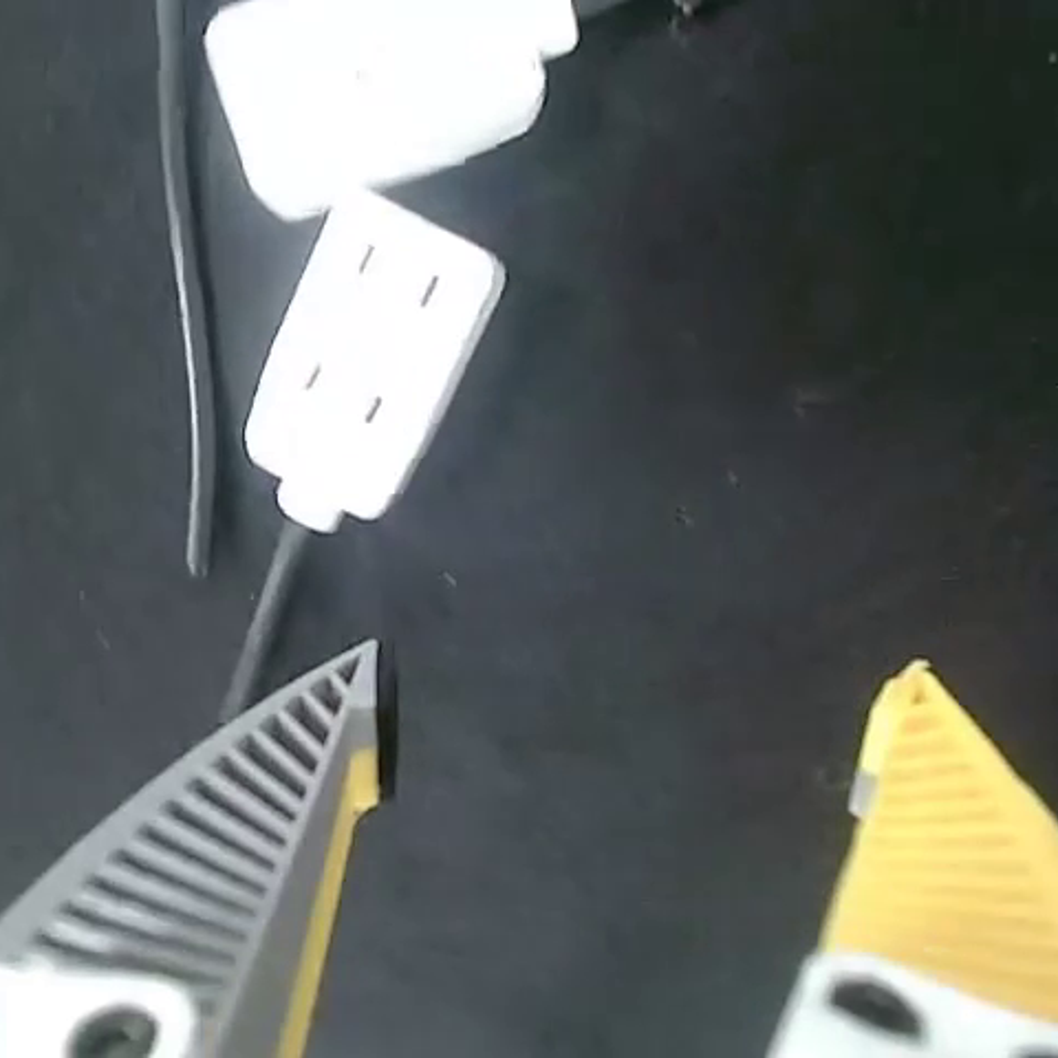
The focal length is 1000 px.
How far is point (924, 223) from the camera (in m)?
0.17
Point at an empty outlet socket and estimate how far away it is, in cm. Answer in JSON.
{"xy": [373, 364], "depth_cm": 16.3}
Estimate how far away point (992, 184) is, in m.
0.16
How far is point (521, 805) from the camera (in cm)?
19.9
